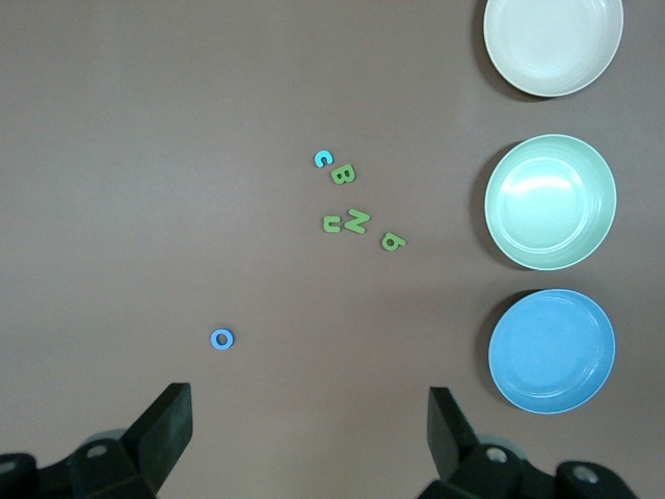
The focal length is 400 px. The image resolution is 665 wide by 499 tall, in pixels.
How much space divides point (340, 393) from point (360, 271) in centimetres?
19.5

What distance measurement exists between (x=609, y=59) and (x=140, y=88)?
2.211 ft

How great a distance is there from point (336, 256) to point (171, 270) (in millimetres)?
248

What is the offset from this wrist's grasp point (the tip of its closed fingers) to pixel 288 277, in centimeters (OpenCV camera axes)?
(-6.1, -2.7, 44.6)

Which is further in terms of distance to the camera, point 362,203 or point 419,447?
point 419,447

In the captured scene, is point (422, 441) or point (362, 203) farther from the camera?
point (422, 441)

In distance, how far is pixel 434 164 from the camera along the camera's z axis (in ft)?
1.970

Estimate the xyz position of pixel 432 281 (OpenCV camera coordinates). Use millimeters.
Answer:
(149, 42, 618)

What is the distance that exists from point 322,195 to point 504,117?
295mm

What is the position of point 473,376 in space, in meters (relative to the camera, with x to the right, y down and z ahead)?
(0.218, 0.195, 0.636)

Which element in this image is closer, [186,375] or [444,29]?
[444,29]

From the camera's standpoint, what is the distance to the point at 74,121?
1.893 feet

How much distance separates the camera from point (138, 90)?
576 millimetres

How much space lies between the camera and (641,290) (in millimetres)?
631

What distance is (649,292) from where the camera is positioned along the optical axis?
631mm

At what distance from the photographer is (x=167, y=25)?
0.568 m

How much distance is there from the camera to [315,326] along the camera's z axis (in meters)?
0.620

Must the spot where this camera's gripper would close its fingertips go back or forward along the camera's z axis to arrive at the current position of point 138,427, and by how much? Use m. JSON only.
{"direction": "back", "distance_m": 0.042}

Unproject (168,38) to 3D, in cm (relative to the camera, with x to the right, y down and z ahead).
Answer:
(-23.8, -30.7, 57.0)

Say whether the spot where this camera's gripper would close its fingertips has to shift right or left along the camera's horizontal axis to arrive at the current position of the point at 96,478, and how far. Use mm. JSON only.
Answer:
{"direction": "left", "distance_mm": 49}

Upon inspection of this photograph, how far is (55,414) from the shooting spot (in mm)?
620

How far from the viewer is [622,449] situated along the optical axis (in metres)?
0.657

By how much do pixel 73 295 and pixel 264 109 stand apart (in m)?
0.400

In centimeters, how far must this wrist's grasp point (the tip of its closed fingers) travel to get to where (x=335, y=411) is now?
50.6

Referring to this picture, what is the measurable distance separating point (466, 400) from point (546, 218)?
12.21 inches
